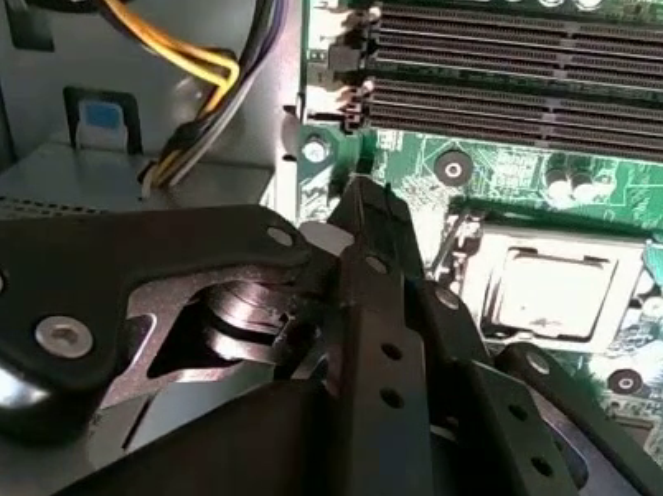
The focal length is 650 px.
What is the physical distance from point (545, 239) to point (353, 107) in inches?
2.97

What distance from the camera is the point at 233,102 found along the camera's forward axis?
188 millimetres

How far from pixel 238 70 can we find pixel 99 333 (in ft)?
0.365

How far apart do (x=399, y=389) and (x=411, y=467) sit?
14mm

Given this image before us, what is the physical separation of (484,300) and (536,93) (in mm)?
73

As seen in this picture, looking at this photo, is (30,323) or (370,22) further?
(370,22)

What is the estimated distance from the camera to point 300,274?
0.386 ft

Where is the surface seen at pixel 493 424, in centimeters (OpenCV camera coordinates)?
(2.2, 2.4, 8.9)

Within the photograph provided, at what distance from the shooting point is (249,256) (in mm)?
105

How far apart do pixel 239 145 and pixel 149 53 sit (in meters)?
0.041

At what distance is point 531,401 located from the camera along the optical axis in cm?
9.9

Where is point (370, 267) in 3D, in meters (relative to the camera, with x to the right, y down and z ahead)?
(0.007, 0.004, 0.121)

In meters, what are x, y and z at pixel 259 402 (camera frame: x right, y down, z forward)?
(-0.009, 0.020, 0.082)

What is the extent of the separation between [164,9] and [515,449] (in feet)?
0.564

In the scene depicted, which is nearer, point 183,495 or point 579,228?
point 183,495

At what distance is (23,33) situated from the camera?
0.692 ft

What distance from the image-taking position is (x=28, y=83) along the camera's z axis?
220 millimetres

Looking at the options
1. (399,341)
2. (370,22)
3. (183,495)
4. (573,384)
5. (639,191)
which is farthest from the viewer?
(639,191)

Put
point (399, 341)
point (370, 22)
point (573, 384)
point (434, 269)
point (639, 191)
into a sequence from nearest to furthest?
point (399, 341), point (573, 384), point (370, 22), point (639, 191), point (434, 269)

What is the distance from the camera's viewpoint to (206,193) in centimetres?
20.6

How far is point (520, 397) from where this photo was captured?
98 millimetres

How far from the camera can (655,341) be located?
0.225 meters

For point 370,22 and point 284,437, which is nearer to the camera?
point 284,437
